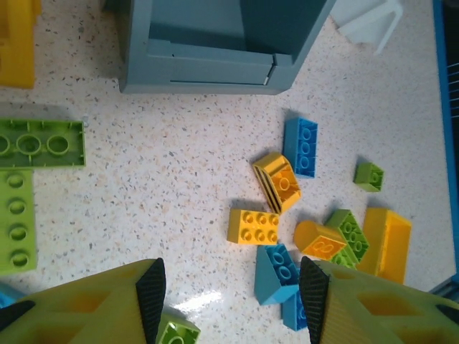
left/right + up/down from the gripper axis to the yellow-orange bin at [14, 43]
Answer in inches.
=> Move 4.8 in left and 2.6 in up.
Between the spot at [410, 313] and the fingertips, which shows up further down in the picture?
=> In the picture, the spot at [410, 313] appears further down.
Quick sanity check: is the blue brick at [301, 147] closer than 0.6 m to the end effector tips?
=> Yes.
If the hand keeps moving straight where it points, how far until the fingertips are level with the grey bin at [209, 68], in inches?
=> 6.0 in forward.
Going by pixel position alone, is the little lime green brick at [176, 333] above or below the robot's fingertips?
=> In the shot, the little lime green brick at [176, 333] is below the robot's fingertips.
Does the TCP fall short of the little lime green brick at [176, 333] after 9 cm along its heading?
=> No.
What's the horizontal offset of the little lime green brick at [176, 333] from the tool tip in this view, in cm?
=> It comes to 4.5 cm left.
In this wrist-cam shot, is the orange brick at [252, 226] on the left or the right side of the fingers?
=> right
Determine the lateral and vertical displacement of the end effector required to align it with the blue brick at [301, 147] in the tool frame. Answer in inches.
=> The alignment correction needed for the blue brick at [301, 147] in the end effector's frame is 2.9 in right and 1.7 in down.
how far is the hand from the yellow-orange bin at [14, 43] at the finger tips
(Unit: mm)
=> The gap is 170 mm.
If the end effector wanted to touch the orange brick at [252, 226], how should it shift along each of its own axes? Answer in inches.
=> Move 0.7 in right, 3.7 in down and 5.8 in forward.
